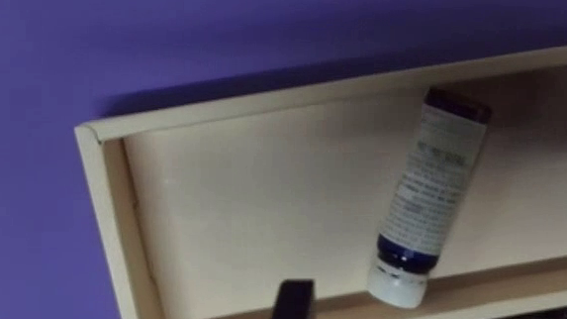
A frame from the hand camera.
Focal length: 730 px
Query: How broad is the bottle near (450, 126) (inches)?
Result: Around 0.9 inches across.
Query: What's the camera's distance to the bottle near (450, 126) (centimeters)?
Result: About 25.4 centimeters.
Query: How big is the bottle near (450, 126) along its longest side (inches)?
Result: Estimated 3.1 inches.
